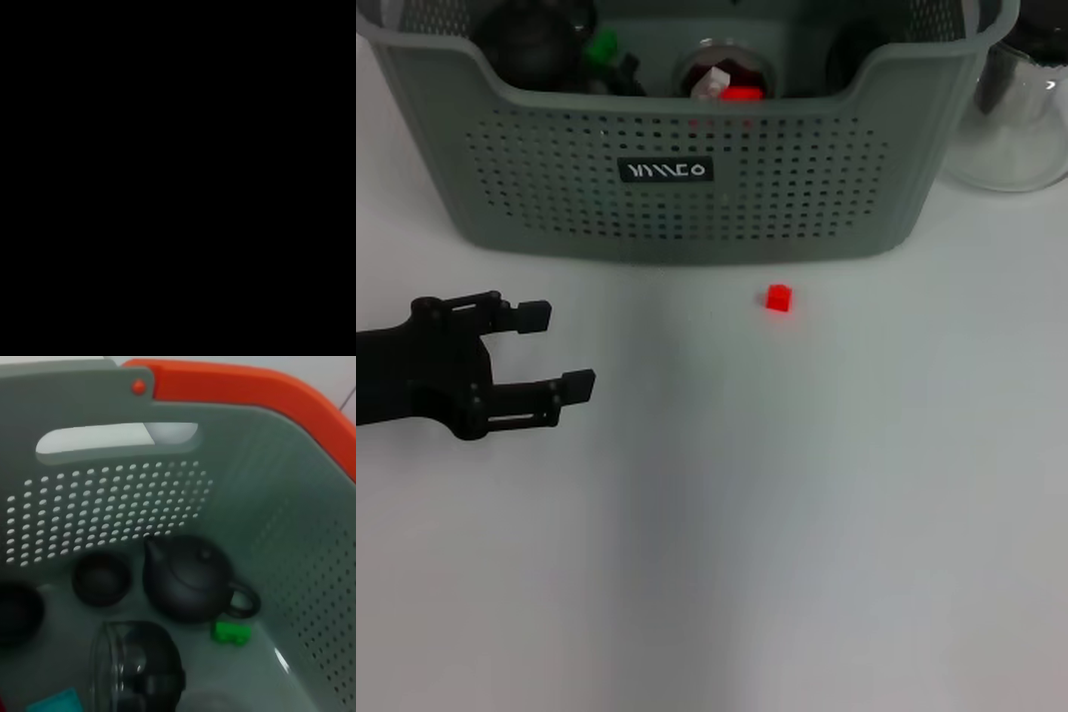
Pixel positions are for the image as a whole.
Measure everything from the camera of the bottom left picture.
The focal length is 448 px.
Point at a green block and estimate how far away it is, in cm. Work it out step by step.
Position in the image: (231, 632)
Edges: (211, 629), (250, 637)
Size in pixels = sqrt((250 - 211)**2 + (637 - 629)**2) = 40 px
Actual size ~ 3.5 cm
Distance = focal length * actual size / size in pixels = 448 * 3.5 / 40 = 39.2 cm
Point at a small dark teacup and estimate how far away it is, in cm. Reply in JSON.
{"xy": [101, 577], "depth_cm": 36.4}
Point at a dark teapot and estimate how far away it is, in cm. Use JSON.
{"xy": [189, 578], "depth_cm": 35.7}
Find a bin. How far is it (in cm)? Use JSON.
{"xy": [322, 578], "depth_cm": 34.4}
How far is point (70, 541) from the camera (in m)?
0.346
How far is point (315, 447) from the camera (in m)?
0.317
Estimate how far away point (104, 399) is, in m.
0.256
